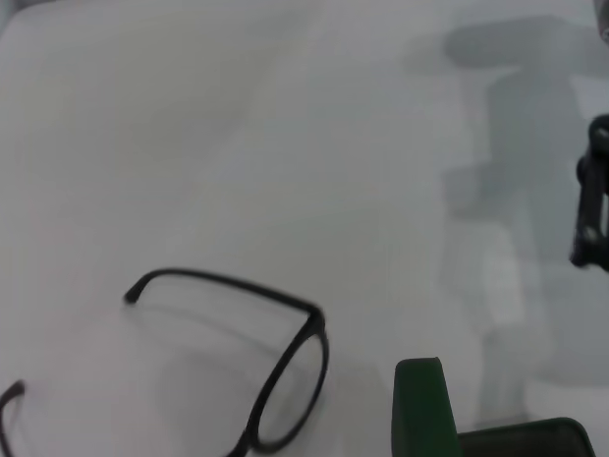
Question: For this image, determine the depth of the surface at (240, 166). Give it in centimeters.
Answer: Roughly 52.2 cm

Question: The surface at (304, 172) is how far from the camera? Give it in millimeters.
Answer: Roughly 503 mm

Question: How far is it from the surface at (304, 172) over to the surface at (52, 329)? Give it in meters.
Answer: Roughly 0.235 m

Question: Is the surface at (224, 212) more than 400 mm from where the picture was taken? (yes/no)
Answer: Yes

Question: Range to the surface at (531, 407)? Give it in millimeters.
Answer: Roughly 354 mm

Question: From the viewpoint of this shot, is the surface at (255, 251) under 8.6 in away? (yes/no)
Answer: No

